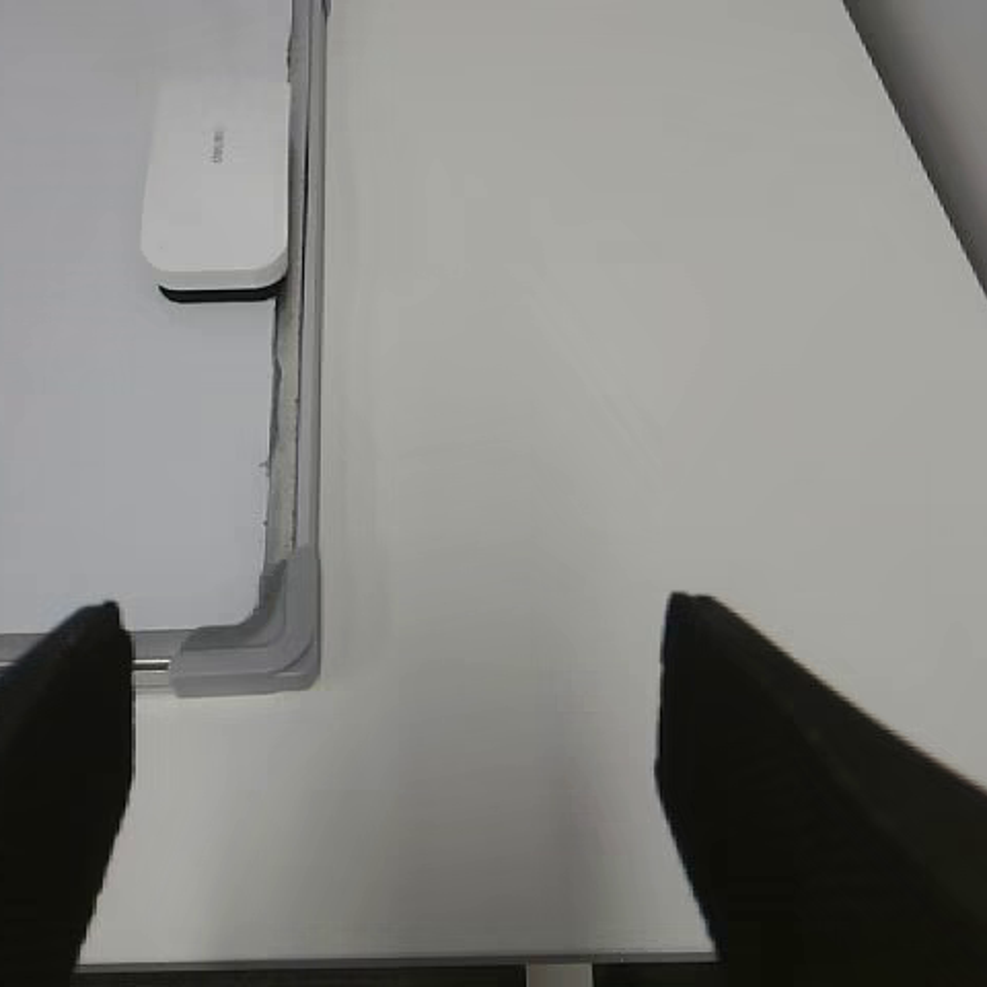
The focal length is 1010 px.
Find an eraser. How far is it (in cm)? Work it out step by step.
Location: (218, 179)
Endpoints: (144, 190), (288, 190)
Size in pixels = 288 - 144 = 144 px
True size ≈ 6.2 cm
Depth = focal length × true size / size in pixels = 1010 × 6.2 / 144 = 43.5 cm
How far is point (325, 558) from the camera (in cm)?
36.3
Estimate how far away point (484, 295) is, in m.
0.439
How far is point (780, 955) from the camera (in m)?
0.091
